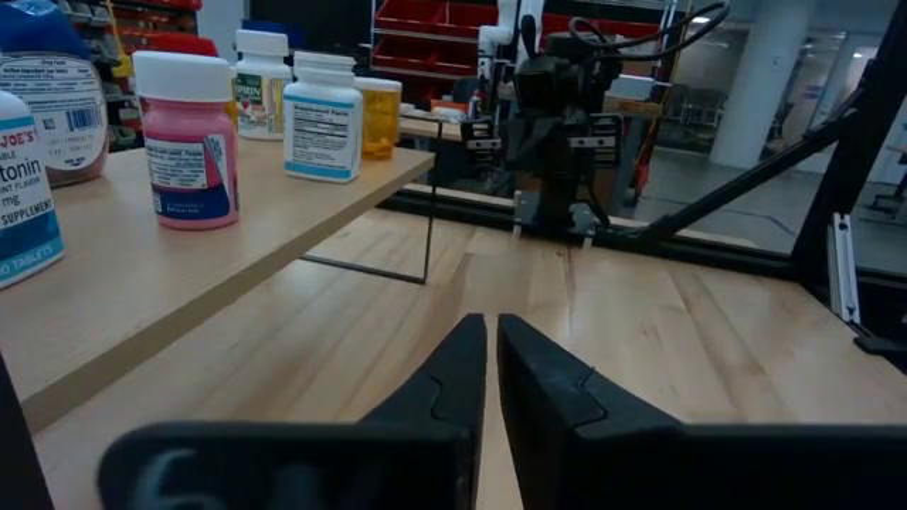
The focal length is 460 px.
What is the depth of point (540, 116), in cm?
50.8
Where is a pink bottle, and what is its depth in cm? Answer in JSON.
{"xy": [184, 89], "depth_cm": 19.6}
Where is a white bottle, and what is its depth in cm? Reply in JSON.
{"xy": [322, 99], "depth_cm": 30.2}
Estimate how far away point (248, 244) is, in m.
0.213
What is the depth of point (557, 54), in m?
0.533
